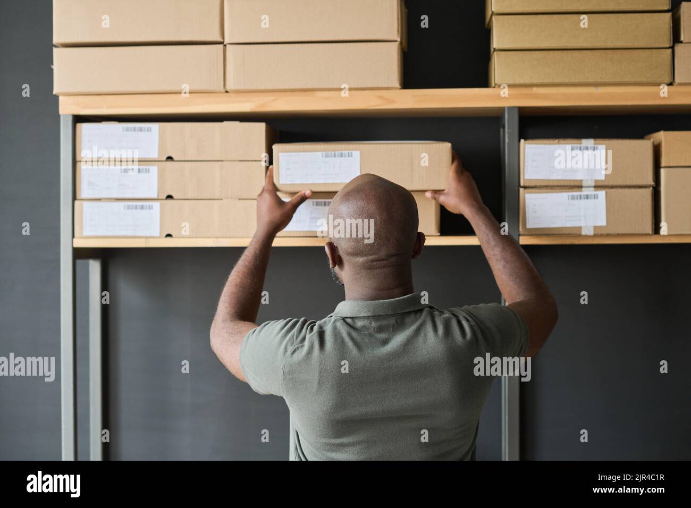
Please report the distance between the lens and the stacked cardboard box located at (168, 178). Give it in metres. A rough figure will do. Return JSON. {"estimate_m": 1.9}
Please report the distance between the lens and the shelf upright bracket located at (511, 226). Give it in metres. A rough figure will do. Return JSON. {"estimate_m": 1.9}
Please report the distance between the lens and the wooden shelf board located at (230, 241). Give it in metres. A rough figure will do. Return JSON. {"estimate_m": 1.9}
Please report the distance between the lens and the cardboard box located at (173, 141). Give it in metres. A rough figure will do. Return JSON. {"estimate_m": 1.9}
